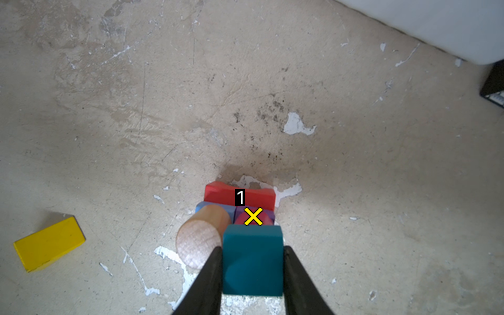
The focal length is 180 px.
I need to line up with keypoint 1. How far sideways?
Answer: right: 0.003 m
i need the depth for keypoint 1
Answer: 0.120 m
